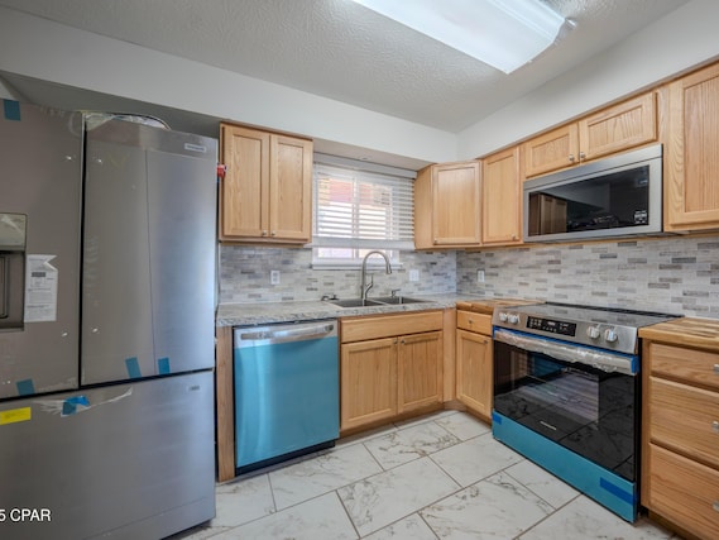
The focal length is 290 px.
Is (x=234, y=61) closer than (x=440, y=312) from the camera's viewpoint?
Yes

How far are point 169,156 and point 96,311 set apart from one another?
712mm

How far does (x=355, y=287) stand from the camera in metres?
2.70

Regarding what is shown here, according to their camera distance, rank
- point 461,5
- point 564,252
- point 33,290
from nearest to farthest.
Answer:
1. point 33,290
2. point 461,5
3. point 564,252

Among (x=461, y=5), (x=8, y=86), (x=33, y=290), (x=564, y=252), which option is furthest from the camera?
(x=564, y=252)

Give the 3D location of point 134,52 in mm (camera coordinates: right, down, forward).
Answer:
(-1258, -1218, 1672)

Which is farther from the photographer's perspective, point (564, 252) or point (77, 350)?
point (564, 252)

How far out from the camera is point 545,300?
2364 millimetres

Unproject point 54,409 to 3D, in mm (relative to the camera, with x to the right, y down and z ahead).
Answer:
(-1140, 523, 1122)

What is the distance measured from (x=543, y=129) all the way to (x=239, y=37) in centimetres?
201

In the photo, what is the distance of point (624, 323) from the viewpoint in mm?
1475

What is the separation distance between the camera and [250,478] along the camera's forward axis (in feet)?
5.62

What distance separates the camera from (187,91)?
179cm

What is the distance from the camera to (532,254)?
246cm

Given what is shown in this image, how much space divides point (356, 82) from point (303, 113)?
43 cm

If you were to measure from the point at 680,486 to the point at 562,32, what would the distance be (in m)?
2.20

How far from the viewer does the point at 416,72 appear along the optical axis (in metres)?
1.90

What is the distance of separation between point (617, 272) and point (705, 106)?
984 millimetres

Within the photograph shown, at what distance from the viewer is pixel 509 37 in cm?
150

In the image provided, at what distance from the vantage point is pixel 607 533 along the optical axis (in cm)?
132

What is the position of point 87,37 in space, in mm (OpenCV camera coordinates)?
(-1438, -1232, 1585)

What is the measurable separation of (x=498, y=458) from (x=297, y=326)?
1.52 meters

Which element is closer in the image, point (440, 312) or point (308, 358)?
point (308, 358)
